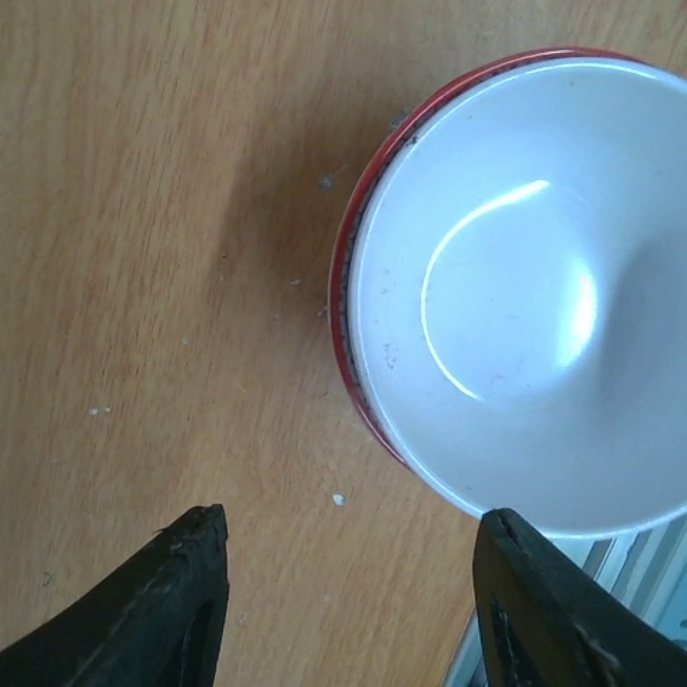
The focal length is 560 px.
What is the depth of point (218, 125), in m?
0.169
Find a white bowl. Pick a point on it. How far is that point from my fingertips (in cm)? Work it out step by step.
Where the fingertips would meet: pixel (351, 537), depth ~ 9.5 cm
White bowl: pixel (573, 308), depth ~ 17.4 cm
Forward = object depth - fingertip depth = 17.4 - 9.5 = 7.9 cm
Right of the fingertips ~ 6.9 cm
Down from the fingertips ~ -4.3 cm
Distance = sqrt(forward**2 + right**2 + down**2) = sqrt(7.9**2 + 6.9**2 + (-4.3)**2) = 11.3 cm
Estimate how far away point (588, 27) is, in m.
0.182
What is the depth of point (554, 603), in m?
0.064
